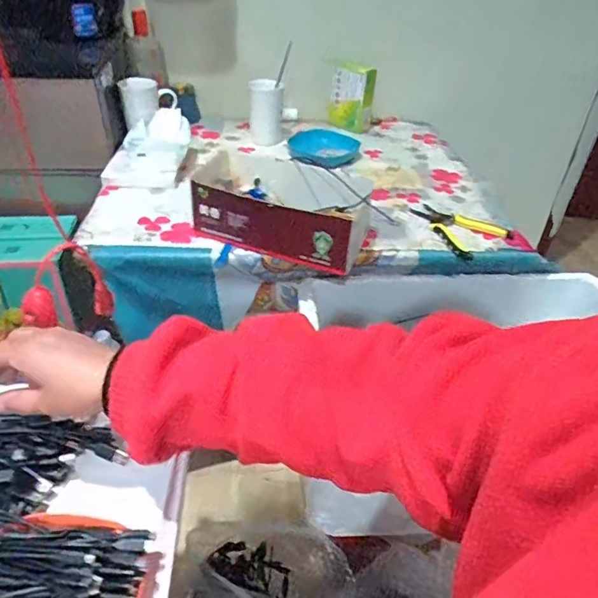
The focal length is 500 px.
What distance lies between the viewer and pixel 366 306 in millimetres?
853

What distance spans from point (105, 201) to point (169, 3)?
44.6 cm

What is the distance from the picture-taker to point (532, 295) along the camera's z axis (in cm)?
87.1

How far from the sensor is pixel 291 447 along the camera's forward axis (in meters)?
0.387

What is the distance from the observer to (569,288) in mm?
861

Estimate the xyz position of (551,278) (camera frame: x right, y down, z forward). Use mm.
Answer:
(429, -35, 841)

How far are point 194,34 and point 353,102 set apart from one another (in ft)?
1.158

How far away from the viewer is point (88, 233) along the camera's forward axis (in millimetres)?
757

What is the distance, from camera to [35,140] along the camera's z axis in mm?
865

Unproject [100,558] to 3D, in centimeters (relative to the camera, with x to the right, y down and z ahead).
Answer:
(-14.9, 19.6, 37.3)

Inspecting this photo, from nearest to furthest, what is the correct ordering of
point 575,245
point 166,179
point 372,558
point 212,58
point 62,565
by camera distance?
point 62,565, point 372,558, point 166,179, point 212,58, point 575,245

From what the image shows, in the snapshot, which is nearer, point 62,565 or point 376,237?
point 62,565

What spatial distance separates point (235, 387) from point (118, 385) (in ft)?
0.294

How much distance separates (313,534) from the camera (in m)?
0.715

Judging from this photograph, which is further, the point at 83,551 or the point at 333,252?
the point at 333,252

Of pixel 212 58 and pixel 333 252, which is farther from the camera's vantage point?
pixel 212 58

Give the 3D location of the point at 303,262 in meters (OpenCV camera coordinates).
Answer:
(0.006, -0.054, 0.733)

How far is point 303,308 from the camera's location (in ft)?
2.590

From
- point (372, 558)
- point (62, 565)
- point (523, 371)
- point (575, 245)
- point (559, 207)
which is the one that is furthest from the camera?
point (575, 245)

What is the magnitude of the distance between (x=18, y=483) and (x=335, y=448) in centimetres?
28.5

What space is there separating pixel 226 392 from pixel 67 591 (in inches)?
6.82

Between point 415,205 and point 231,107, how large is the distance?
1.672ft

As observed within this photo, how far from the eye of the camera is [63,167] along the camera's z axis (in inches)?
35.00
